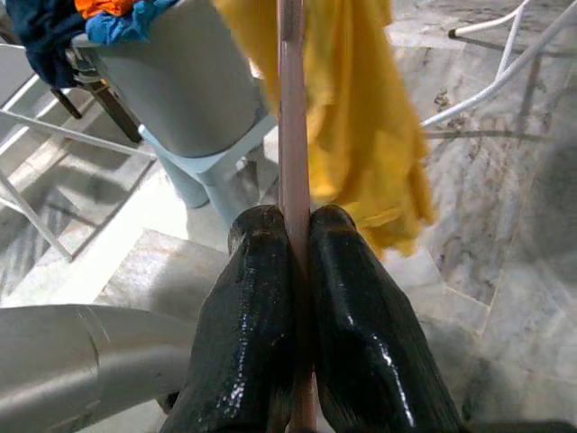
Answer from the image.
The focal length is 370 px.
The camera depth at point x=471, y=100 is 0.909 m.
The camera sees point x=174, y=286 at a depth of 0.944 m.
Comparing point x=113, y=239 with point x=137, y=49, the nearer to the camera is point x=137, y=49.
The Euclidean distance from point x=137, y=49 to point x=182, y=213 measures 0.603 m.
Along the camera's viewing axis, point x=492, y=234 is 0.813 m out.
The camera depth at point x=182, y=213 is 1.086 m.
Point x=558, y=168 is at a depth of 0.861 m.
